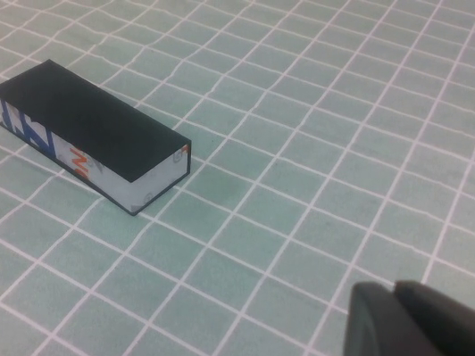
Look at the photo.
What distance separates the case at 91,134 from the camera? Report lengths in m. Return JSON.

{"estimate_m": 0.434}

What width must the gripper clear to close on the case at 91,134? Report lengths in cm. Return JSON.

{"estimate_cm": 7.6}

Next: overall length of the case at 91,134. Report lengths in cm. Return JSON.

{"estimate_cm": 17.3}

